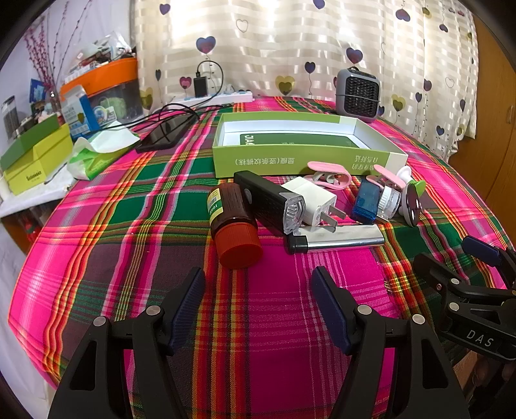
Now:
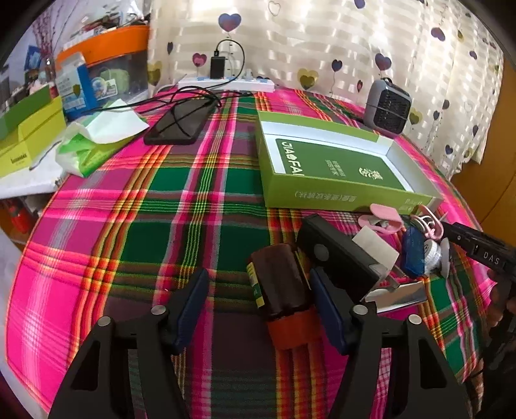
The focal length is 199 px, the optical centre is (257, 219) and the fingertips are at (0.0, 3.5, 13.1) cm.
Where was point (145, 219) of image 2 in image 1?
[129, 197]
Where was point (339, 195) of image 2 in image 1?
[276, 158]
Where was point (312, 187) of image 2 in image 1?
[250, 154]
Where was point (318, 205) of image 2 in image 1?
[261, 170]
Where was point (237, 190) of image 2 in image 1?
[199, 171]
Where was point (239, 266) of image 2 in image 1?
[189, 217]
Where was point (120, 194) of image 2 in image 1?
[114, 186]
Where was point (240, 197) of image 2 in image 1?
[200, 175]
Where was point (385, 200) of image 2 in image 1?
[330, 159]
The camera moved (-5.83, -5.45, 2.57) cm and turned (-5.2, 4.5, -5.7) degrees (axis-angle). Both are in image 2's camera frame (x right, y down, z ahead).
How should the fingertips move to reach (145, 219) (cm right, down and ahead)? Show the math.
Same point in image 1: (129, 197)
Lens distortion: too large to triangulate
Depth by eye ≈ 14.4 cm
Right of the camera ≈ -9.1 cm
Down from the camera ≈ 0.1 cm
Offset = (right, down, depth) − fingertips = (-9.1, 0.1, 14.4) − (0.0, 3.5, 13.1) = (-9.1, -3.4, 1.3) cm
Would closing now pinch that exact spot? no
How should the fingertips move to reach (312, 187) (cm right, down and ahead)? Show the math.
Same point in image 1: (250, 154)
Lens distortion: small
Corrected for the turn = (250, 154) rotated by (5.2, -4.5, 5.7) degrees = (241, 132)
Disparity in x = 241 − 312 = -71 px
Pixels from centre = 241 − 257 = -16 px
Depth = (focal length × move right − pixels from centre × move ahead) / disparity = (199 × (-5.83) − (-16) × 2.57) / (-71) = (-1160.17 − (-41.12)) / (-71) = -1119.05 / (-71) = 15.8 cm
Right of the camera ≈ 4.6 cm
Down from the camera ≈ -2.6 cm
Offset = (right, down, depth) − fingertips = (4.6, -2.6, 15.8) − (0.0, 3.5, 13.1) = (4.6, -6.1, 2.7) cm
Would closing now pinch that exact spot? no
